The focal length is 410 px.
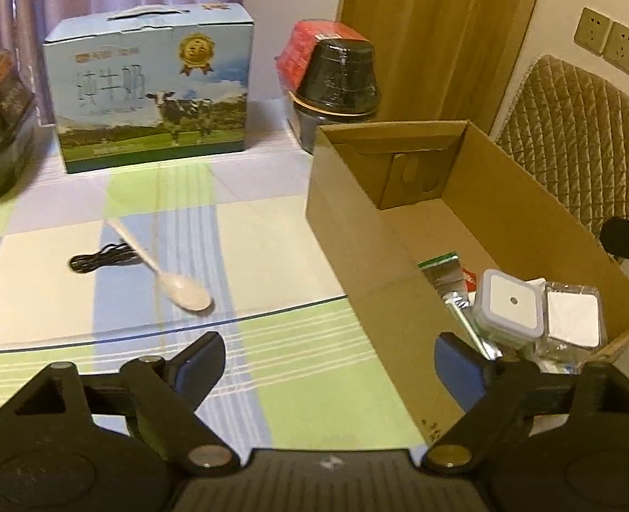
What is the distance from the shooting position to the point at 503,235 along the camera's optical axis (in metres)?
0.473

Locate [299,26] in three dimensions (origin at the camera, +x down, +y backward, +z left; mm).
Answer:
(-347, -550, 25)

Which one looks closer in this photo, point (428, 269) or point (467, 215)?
point (428, 269)

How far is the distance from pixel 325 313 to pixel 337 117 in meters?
0.275

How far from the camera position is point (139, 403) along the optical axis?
0.257 feet

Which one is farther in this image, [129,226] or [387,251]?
[129,226]

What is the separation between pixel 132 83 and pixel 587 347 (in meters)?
0.580

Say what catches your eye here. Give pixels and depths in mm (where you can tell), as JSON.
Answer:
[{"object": "clear square container", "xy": [573, 316]}, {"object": "coiled black cable", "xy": [99, 258]}, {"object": "open cardboard box", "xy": [366, 220], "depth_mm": 346}, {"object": "blue milk carton box", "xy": [149, 93], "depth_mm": 469}, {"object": "pale spoon", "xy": [168, 275], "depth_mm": 407}, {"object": "silvery packet", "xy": [449, 275], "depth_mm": 396}]

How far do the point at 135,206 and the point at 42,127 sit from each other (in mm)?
317

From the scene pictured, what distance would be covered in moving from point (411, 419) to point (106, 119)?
0.506 metres

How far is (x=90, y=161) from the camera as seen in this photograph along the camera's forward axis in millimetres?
504

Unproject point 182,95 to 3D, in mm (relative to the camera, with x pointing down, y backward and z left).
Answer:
(-210, -490, 176)

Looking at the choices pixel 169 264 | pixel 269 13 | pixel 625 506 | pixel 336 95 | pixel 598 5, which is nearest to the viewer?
pixel 625 506

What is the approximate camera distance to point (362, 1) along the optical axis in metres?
0.637

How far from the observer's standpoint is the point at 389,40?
71.4 cm

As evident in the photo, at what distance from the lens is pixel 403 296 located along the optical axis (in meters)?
0.314

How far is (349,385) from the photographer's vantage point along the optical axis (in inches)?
14.13

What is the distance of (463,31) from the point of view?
747mm
